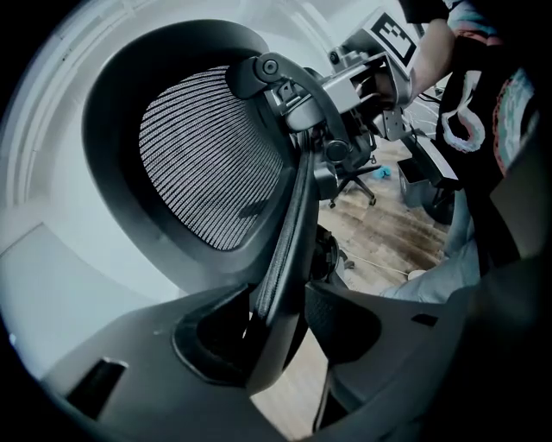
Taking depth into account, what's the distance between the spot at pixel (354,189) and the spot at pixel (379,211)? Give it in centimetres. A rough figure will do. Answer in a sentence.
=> The Euclidean distance from the spot at pixel (354,189) to the spot at pixel (379,211) measures 36 centimetres.
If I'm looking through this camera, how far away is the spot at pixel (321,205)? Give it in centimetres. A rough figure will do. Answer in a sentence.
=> The depth of the spot at pixel (321,205) is 132 centimetres.
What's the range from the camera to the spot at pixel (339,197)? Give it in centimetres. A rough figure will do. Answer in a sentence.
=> The spot at pixel (339,197) has a depth from the camera of 123 centimetres.
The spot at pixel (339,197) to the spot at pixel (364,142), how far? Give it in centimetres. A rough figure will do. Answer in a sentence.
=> Going straight from the spot at pixel (339,197) to the spot at pixel (364,142) covers 61 centimetres.
